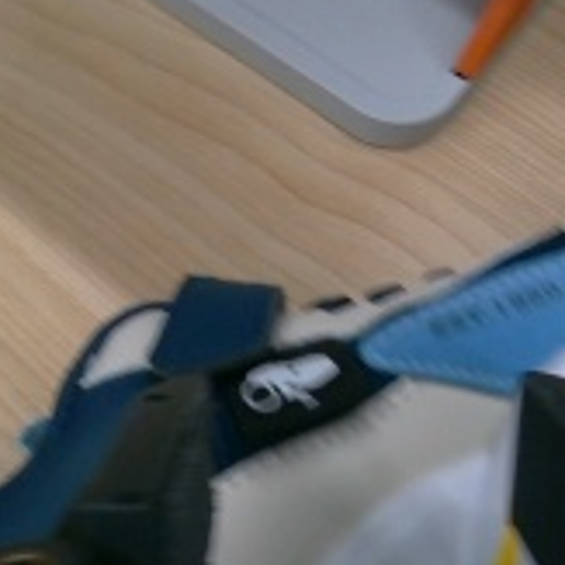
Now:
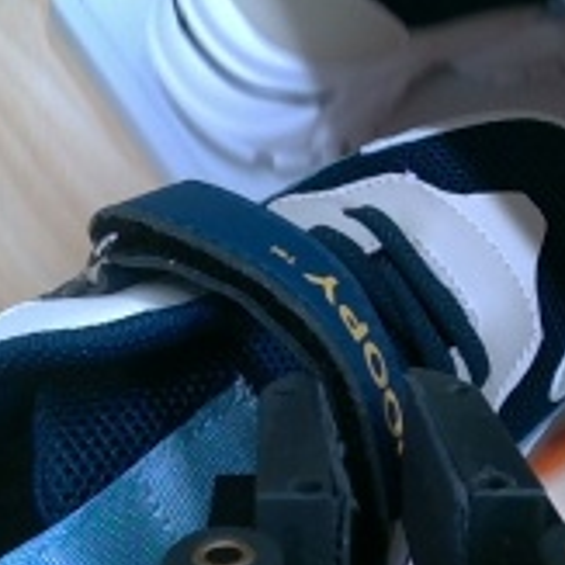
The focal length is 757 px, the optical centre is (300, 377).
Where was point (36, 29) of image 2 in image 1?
out of view
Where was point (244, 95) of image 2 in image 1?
out of view
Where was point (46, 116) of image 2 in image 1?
out of view
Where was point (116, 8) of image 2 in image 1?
out of view
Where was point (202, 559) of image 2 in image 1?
on the gripper
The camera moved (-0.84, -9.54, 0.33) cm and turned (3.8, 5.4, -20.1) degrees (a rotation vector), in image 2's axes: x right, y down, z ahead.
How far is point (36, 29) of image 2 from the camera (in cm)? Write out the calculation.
Same point in image 1: out of view, so can't triangulate
Estimated depth: about 26.4 cm
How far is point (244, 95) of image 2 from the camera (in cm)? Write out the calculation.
Same point in image 1: out of view, so can't triangulate
Estimated depth: about 23.5 cm
